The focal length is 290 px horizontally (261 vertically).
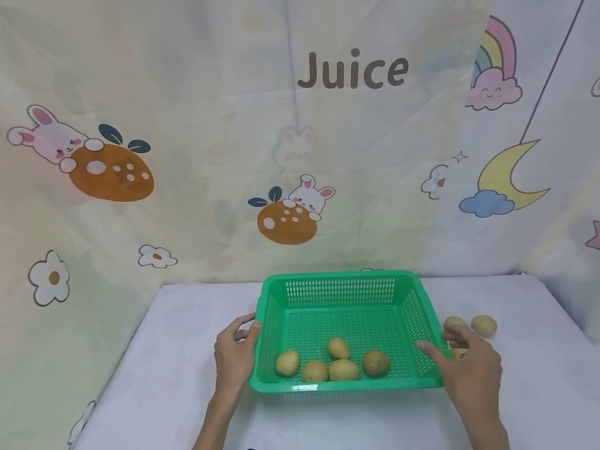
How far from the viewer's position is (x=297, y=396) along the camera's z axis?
537mm

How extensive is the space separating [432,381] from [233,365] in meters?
0.368

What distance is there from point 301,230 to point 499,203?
1.403ft

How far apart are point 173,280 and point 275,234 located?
34.0 cm

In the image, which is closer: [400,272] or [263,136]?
[263,136]

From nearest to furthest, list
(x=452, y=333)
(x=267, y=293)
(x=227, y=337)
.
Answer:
(x=452, y=333) < (x=227, y=337) < (x=267, y=293)

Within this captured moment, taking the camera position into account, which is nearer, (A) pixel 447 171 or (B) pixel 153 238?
(A) pixel 447 171

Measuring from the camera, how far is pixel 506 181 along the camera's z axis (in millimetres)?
557

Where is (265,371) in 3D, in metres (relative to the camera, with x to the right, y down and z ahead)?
(-0.061, 0.287, 0.521)

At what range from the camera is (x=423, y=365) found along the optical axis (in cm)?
55.2

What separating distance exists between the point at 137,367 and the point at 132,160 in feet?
1.510

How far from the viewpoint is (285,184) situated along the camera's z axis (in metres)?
0.580

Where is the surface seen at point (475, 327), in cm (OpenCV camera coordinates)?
(37.8, 24.7, 60.4)

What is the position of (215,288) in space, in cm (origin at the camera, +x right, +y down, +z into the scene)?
(-23.1, 19.4, 81.5)

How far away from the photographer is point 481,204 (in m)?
0.602

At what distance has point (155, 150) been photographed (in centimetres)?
51.9

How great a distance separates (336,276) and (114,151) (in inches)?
19.90

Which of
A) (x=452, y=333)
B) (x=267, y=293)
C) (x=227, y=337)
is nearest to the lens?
(x=452, y=333)

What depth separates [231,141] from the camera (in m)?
0.517

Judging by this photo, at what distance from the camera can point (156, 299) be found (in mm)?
766

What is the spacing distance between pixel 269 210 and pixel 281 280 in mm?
174

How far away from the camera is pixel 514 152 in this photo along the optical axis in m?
0.520

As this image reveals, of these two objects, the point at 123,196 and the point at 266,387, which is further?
the point at 123,196
